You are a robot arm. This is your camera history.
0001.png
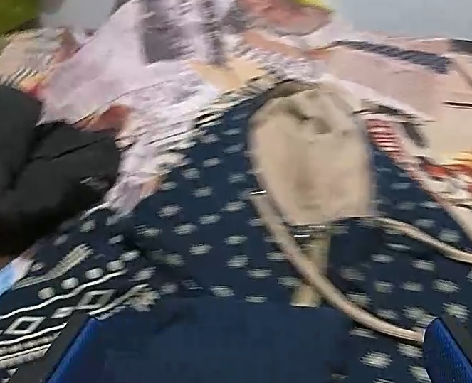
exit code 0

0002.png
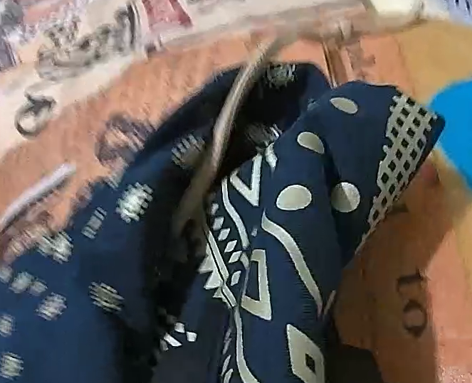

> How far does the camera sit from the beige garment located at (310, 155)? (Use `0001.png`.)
35 cm
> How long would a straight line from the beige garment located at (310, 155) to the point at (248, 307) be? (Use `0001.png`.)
14 cm
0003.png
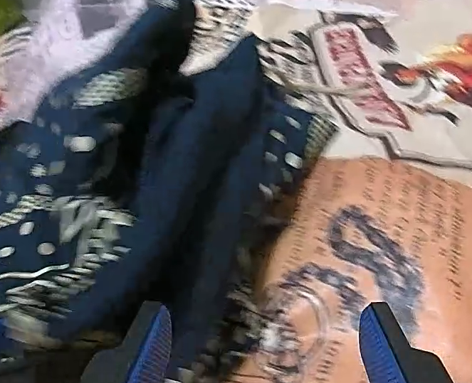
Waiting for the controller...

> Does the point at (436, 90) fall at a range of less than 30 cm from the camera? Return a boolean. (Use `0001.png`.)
False
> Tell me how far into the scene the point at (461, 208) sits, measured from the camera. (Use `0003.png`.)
24 cm
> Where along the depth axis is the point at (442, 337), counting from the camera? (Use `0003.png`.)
19 cm
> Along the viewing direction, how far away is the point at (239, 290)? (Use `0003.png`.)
22 cm
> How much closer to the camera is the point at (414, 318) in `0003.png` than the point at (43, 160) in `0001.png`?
29 cm
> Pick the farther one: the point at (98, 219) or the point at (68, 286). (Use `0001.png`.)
The point at (98, 219)
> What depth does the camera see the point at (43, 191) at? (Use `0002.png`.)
27 cm
